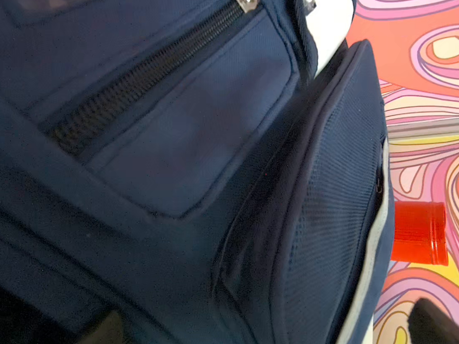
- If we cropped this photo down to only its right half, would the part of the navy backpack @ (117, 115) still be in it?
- No
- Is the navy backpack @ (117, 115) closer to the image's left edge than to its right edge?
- Yes
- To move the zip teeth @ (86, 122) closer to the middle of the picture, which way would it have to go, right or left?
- Right
